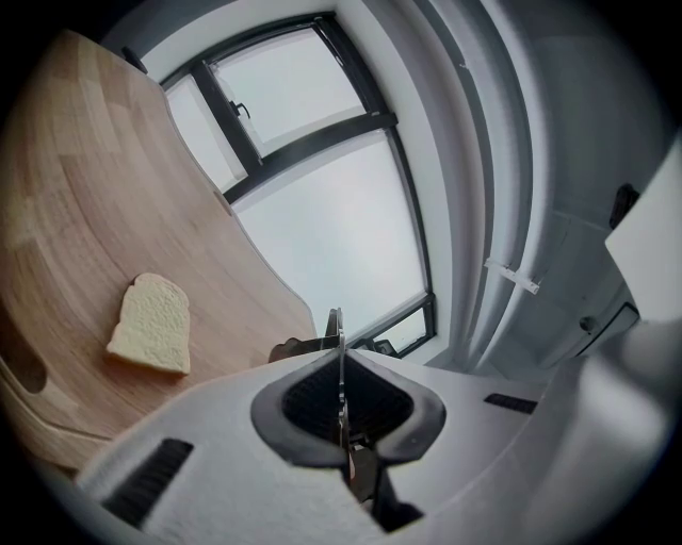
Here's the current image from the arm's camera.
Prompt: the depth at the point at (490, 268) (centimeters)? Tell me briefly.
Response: Seen from the camera, the point at (490, 268) lies at a depth of 97.0 centimeters.

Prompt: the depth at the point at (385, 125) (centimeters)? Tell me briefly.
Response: Seen from the camera, the point at (385, 125) lies at a depth of 76.3 centimeters.

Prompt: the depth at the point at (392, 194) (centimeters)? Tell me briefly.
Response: Seen from the camera, the point at (392, 194) lies at a depth of 108.7 centimeters.

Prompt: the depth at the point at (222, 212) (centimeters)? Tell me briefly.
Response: Seen from the camera, the point at (222, 212) lies at a depth of 48.1 centimeters.

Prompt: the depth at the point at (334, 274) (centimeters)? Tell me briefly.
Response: Seen from the camera, the point at (334, 274) lies at a depth of 124.7 centimeters.

